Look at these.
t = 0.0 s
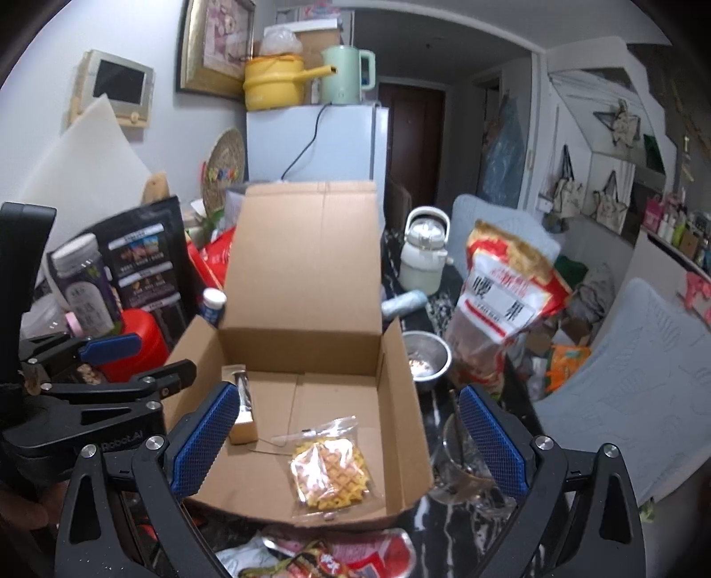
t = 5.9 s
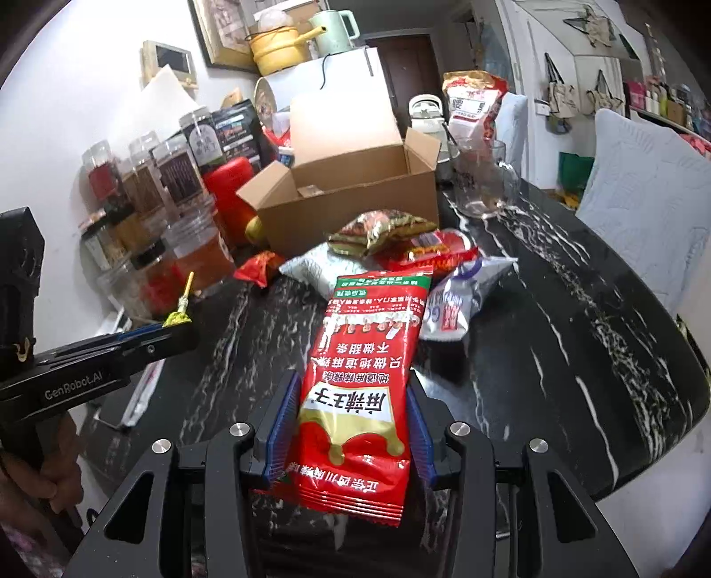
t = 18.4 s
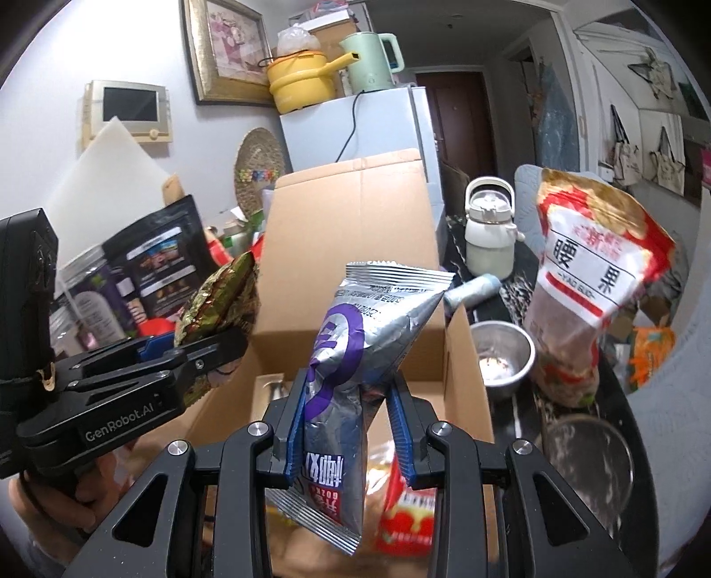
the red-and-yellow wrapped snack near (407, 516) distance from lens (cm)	15.9
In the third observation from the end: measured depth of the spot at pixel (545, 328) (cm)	133.0
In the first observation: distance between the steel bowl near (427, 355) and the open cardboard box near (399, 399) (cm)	17.8
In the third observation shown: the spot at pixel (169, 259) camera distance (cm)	29.3
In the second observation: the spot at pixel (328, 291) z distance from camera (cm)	26.2
